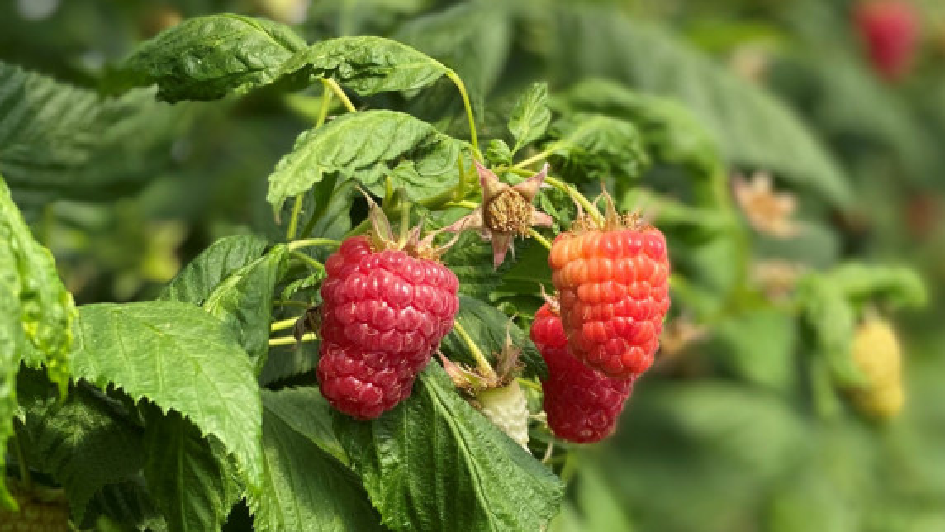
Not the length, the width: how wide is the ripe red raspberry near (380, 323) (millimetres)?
About 16 mm.
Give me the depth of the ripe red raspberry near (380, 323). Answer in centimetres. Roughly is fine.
About 27 cm.
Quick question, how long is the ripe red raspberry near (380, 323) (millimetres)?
About 24 mm.
